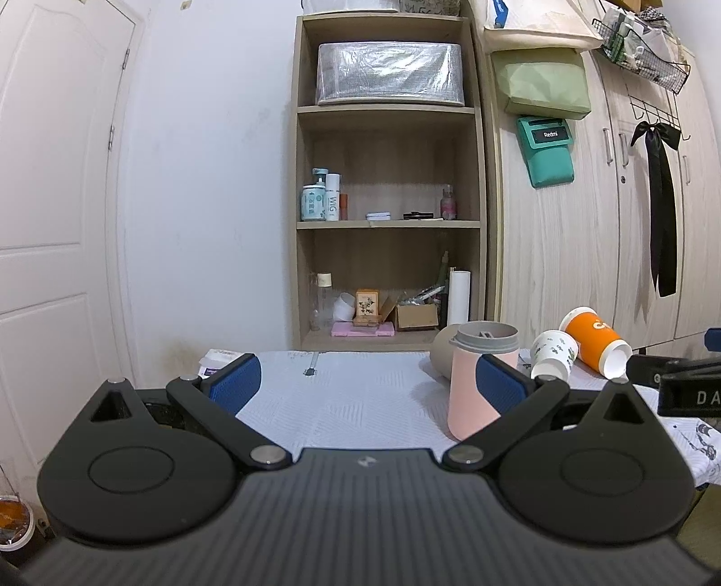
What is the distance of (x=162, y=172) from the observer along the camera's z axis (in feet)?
3.608

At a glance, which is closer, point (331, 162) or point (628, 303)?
point (628, 303)

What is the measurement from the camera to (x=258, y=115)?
1080mm

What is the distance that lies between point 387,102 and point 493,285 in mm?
515

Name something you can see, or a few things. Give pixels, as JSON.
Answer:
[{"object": "door", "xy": [54, 225]}]

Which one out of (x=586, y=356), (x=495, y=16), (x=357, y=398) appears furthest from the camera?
(x=495, y=16)

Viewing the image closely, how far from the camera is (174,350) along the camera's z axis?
46.95 inches

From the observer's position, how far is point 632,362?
14.8 centimetres

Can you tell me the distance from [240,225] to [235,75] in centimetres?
59.8

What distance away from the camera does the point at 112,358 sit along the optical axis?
3.413 feet

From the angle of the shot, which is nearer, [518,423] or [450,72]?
[518,423]

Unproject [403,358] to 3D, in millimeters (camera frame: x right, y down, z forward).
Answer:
(58, 127, 509)

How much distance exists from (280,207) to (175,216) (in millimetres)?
440

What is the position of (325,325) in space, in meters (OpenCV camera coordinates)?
(-0.117, 0.140, 0.960)

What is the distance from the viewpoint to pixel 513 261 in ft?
2.394

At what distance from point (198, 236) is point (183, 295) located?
241 millimetres

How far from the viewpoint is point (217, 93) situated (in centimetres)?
106.3

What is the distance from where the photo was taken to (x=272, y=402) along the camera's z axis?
36.0cm
